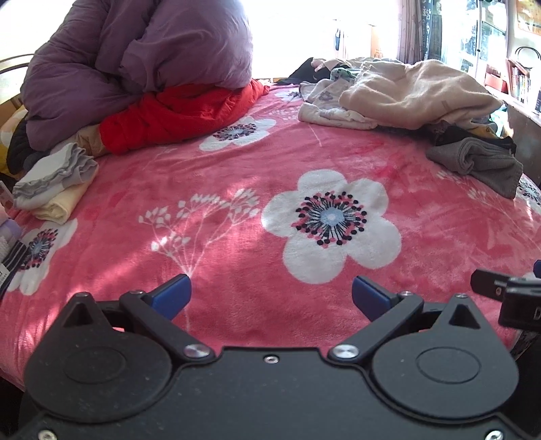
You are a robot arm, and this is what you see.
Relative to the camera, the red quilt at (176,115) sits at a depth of 0.592 m.
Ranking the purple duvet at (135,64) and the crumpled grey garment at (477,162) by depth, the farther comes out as the purple duvet.
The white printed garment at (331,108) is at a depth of 0.636 m.
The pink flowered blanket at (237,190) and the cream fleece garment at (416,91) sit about 0.517 m from each other.
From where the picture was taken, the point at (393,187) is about 0.417 m away.
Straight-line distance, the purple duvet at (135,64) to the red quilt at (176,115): 0.213 m.
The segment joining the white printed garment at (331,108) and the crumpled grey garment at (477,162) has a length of 0.411 m.
